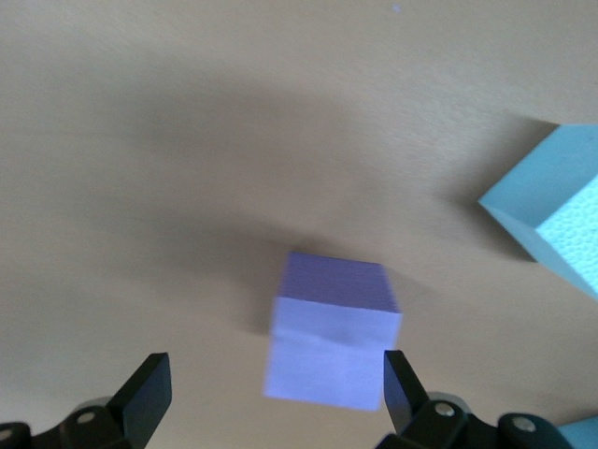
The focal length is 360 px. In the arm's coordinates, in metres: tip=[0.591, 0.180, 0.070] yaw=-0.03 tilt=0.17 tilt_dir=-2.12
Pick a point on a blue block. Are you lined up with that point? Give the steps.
Blue block: pixel (337, 315)
Going straight down, the gripper lands at: (282, 334)
Offset right in the picture ≈ 0.028 m
Offset up in the picture ≈ 0.011 m
Picture right, in the arm's axes = (cos(yaw), sin(yaw)) = (cos(-0.03), sin(-0.03)) = (1.000, -0.030)
Picture up, in the arm's axes = (-sin(yaw), cos(yaw)) = (0.030, 1.000)
Move = offset right × picture right + offset up × picture up = 0.028 × (1.000, -0.030) + 0.011 × (0.030, 1.000) = (0.028, 0.010) m
Target = tip + move = (0.591, 0.180) + (0.028, 0.010) = (0.619, 0.190) m
Length of the move = √(0.028² + 0.010²) = 0.030 m
Lined up (within 0.02 m)? 0.030 ≥ 0.02, so no
